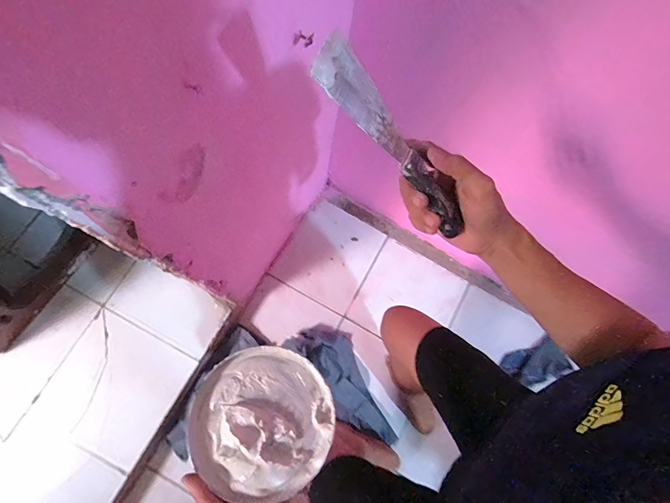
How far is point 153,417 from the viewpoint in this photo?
0.926 meters

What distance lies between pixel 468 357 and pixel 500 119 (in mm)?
431

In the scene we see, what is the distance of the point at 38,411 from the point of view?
0.894 m

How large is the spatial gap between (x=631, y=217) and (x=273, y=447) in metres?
0.711

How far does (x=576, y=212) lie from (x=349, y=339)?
2.196 feet

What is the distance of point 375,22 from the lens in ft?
1.954

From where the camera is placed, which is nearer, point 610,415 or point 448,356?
point 610,415

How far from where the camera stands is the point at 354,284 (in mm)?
1130

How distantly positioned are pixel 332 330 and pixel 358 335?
0.264ft

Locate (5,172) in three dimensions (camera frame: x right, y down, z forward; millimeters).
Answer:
(-198, -47, 216)

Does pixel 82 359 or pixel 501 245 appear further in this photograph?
pixel 82 359

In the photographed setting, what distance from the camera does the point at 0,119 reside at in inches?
7.74

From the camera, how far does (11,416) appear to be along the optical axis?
891 millimetres

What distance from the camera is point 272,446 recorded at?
14.52 inches

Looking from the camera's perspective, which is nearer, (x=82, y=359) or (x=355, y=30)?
(x=355, y=30)

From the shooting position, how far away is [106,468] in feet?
2.900

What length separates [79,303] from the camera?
96.0cm

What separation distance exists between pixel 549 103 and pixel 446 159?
350 mm

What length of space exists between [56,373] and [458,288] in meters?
1.137

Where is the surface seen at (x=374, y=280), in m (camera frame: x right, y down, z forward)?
(0.126, 0.091, 1.141)

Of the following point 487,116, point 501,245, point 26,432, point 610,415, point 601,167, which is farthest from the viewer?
point 26,432

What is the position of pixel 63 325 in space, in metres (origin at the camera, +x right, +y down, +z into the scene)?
(-0.712, 0.195, 0.941)

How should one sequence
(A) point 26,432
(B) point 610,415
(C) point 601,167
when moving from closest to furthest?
(B) point 610,415 → (C) point 601,167 → (A) point 26,432
